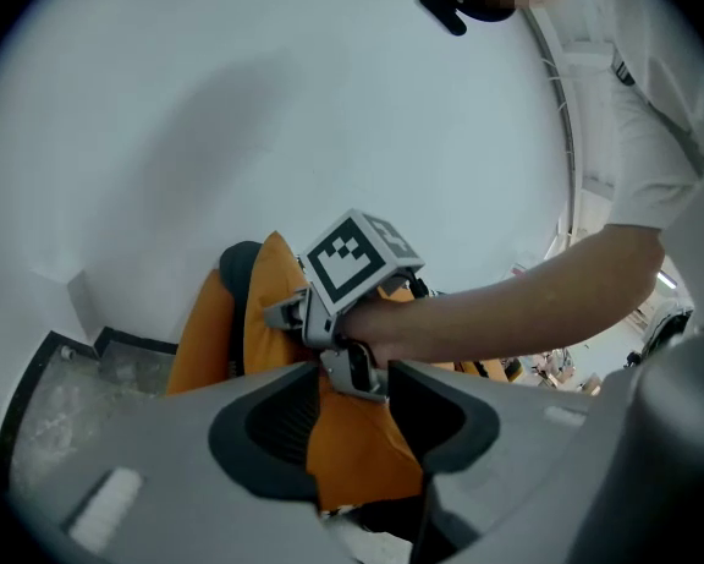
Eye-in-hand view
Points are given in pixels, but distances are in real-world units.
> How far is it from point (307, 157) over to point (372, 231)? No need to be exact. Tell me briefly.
It's about 49 cm.
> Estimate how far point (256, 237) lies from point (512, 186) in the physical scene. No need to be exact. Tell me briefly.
Somewhere around 150 cm.
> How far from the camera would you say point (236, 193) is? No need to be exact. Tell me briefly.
The depth is 44 cm.
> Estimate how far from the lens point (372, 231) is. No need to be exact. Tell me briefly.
I'd say 13 cm.
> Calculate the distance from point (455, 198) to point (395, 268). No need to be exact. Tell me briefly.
I'd say 89 cm.
